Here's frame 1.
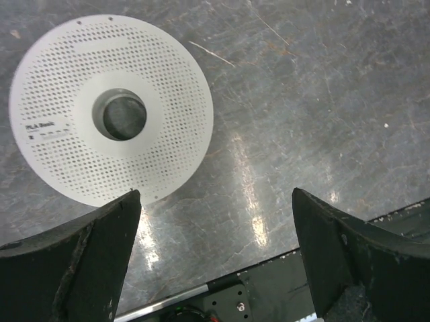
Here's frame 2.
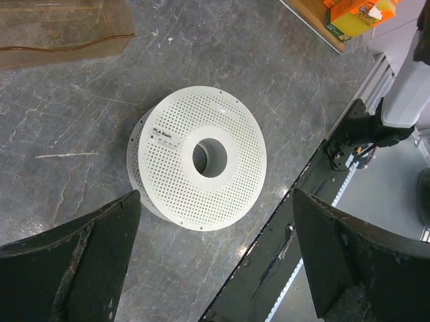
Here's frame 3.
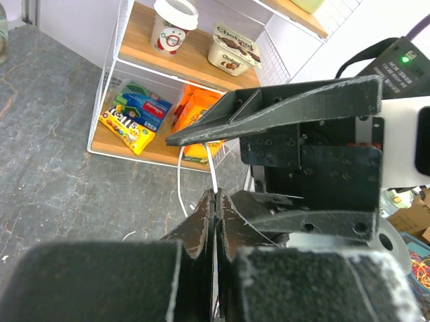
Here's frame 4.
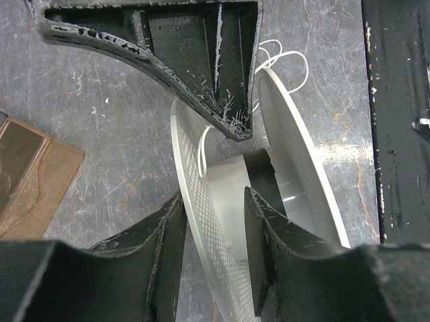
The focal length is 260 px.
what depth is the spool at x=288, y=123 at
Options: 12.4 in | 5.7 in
5.7 in
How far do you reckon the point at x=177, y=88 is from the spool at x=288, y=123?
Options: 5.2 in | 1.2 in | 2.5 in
2.5 in
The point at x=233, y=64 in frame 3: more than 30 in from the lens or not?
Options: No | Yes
No
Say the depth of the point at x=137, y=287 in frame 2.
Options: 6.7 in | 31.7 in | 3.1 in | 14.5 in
14.5 in
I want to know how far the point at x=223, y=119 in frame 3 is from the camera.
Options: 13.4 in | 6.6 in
6.6 in
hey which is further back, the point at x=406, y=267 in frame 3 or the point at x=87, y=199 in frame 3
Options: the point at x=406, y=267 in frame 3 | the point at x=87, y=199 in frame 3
the point at x=406, y=267 in frame 3
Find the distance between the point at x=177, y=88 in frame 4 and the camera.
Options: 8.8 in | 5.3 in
5.3 in
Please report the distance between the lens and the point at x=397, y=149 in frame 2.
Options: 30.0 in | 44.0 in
30.0 in
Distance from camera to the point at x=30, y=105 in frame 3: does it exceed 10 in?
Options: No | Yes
Yes
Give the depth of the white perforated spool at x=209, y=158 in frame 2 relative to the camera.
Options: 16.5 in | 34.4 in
16.5 in
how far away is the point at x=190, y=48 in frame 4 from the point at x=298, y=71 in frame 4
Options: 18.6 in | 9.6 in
9.6 in
